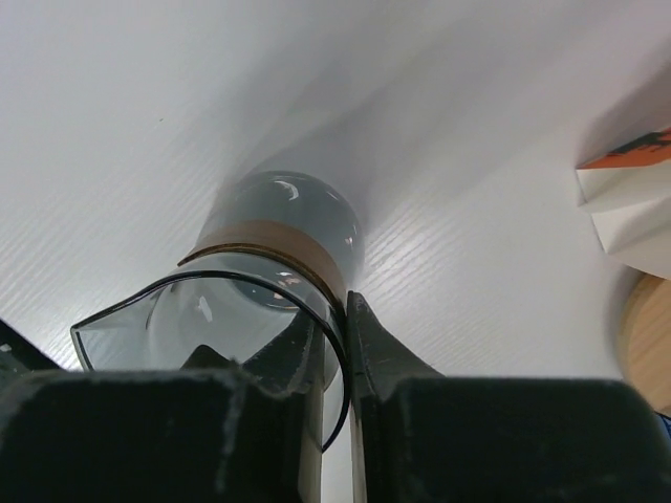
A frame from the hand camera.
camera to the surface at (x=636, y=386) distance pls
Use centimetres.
23.2 cm
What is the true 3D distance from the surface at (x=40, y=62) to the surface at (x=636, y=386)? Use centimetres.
36.9 cm
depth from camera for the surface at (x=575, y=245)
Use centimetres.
23.2 cm
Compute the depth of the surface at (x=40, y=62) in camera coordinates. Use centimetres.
21.0 cm
